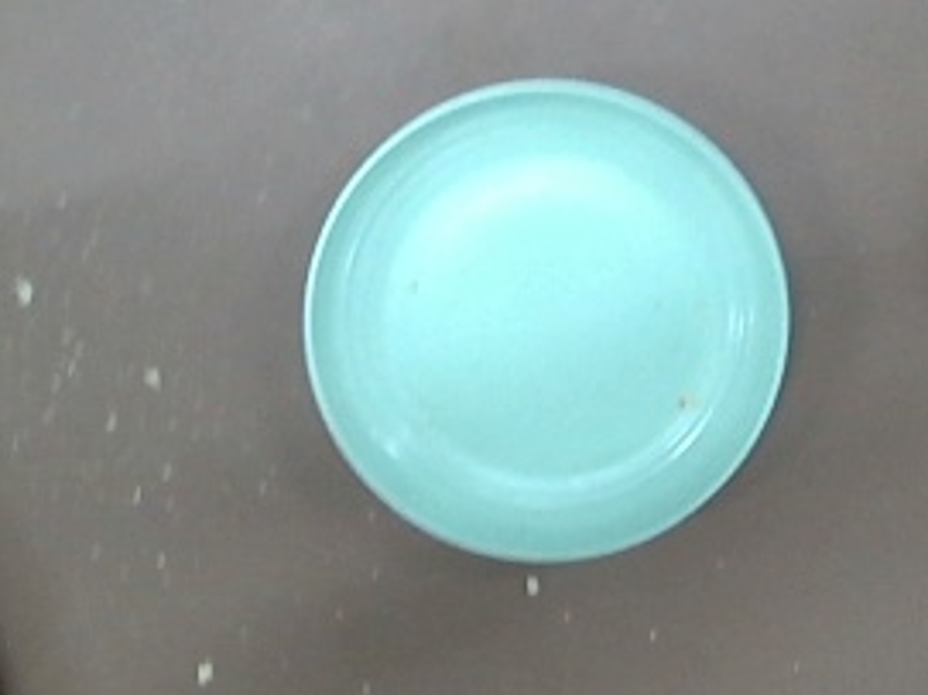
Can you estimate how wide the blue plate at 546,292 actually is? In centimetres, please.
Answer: 20 centimeters, roughly.
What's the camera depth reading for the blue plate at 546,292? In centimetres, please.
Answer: 56 centimeters or so.
